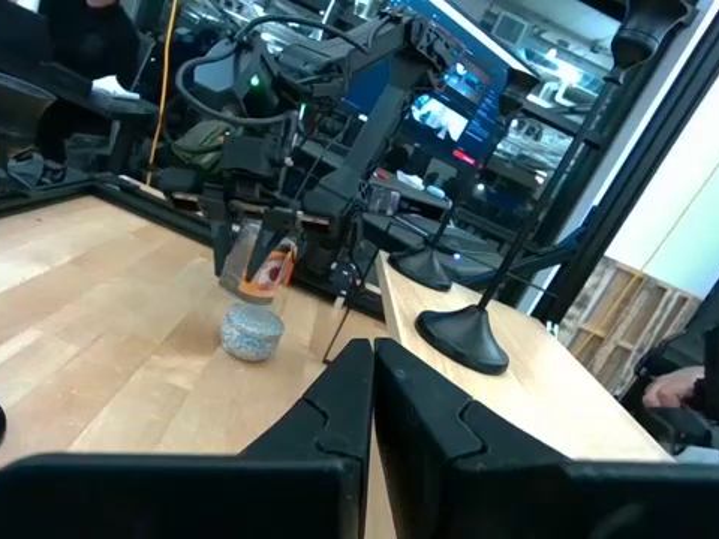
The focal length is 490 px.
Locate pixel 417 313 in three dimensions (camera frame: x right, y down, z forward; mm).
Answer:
(43, 34, 375)

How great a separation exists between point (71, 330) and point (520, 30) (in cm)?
433.1

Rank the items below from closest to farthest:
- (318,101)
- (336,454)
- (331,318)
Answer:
1. (336,454)
2. (318,101)
3. (331,318)

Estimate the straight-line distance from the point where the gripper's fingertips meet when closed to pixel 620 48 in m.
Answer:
0.284

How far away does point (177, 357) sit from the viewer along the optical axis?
442mm

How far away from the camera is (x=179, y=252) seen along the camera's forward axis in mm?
676

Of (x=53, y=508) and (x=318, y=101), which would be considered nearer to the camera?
(x=53, y=508)

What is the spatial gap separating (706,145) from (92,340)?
365.3 centimetres

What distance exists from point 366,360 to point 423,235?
1.268 metres

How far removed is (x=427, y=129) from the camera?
5.292 feet

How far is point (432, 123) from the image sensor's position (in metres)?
1.602

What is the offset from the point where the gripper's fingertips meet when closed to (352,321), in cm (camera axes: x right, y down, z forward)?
(-1.3, 5.8, 62.4)

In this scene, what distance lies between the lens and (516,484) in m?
0.043

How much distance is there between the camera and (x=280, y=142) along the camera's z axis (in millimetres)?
475

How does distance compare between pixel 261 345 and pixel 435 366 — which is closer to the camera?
pixel 435 366

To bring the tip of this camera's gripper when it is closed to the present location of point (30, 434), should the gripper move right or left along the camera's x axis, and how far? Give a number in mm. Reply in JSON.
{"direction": "left", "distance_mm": 212}

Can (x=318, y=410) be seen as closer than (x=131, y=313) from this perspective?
Yes

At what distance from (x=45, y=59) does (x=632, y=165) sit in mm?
2394

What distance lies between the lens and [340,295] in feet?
2.535

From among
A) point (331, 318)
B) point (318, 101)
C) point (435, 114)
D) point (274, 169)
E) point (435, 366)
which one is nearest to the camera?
point (435, 366)

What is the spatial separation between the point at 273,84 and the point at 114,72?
2.257m

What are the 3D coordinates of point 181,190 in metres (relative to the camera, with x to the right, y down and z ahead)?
(-0.184, -0.081, 0.489)

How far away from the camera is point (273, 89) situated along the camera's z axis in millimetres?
484

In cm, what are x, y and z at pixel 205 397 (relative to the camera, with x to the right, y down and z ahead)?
(-13.3, 11.1, 40.8)

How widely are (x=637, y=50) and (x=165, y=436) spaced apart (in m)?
0.395

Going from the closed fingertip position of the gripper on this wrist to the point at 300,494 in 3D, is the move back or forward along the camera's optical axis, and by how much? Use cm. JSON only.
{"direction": "back", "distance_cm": 7.5}

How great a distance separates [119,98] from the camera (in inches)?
85.21
